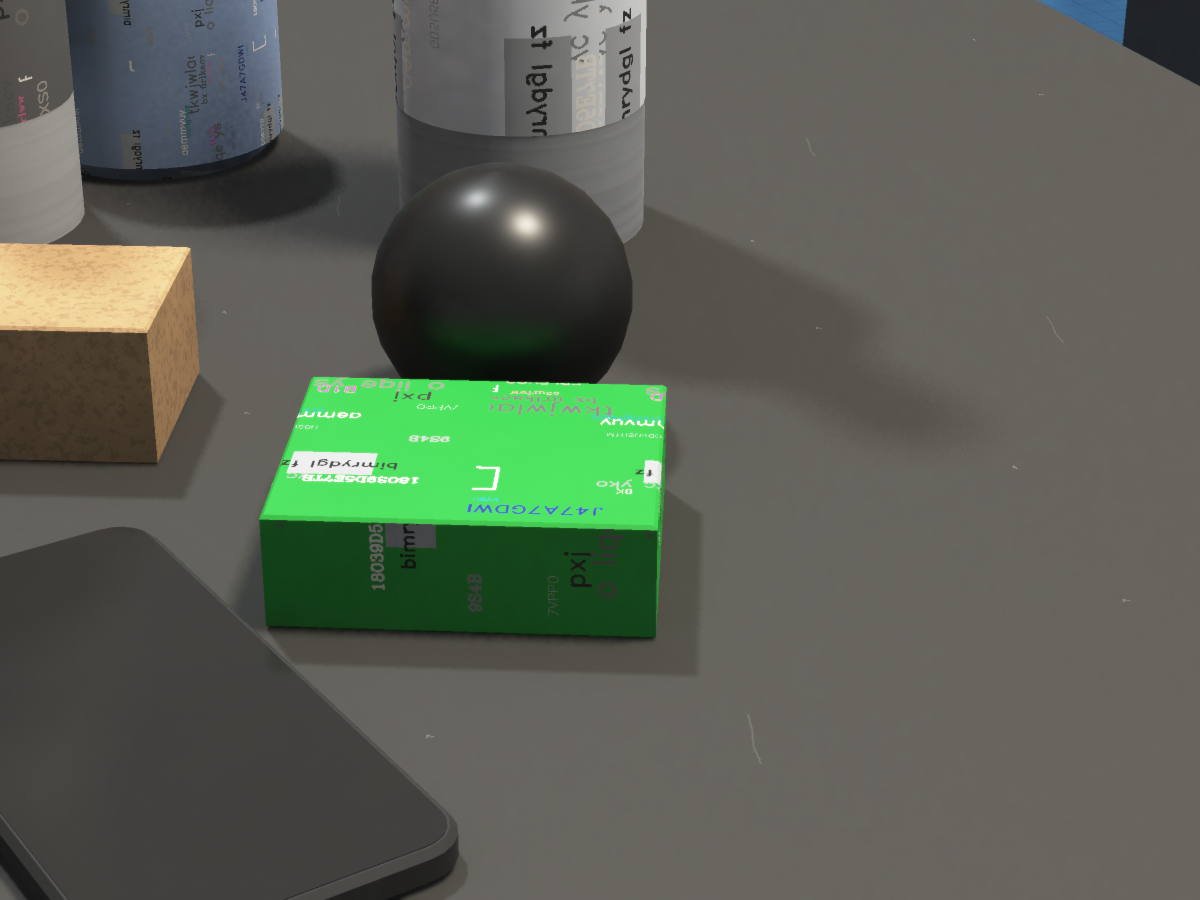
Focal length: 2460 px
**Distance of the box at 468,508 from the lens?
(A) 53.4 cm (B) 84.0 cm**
A

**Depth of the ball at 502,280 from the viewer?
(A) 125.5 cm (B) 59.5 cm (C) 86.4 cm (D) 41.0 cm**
B

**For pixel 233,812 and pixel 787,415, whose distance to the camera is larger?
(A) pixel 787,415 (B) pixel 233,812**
A

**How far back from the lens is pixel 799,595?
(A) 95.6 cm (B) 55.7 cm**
B

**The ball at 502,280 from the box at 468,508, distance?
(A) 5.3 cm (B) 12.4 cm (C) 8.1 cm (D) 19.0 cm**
C

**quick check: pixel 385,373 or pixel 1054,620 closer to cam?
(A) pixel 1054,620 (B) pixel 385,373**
A

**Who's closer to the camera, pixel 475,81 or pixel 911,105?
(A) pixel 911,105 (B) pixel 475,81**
B

